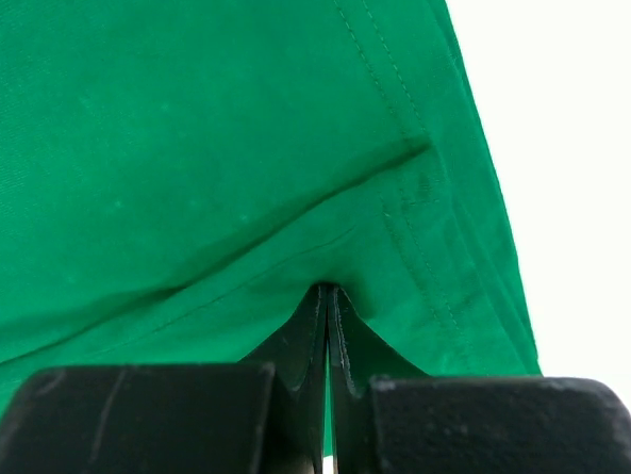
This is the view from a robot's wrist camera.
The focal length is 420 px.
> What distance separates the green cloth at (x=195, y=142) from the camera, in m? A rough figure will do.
Maybe 0.12 m.
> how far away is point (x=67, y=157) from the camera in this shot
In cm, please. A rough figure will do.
The camera is 12 cm from point (x=67, y=157).
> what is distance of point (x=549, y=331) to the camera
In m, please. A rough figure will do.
I'd estimate 0.17 m.
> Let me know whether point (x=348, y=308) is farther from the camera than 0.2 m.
no
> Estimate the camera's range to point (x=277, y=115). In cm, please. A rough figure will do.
It's about 11 cm away.
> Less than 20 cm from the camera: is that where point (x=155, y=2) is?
yes
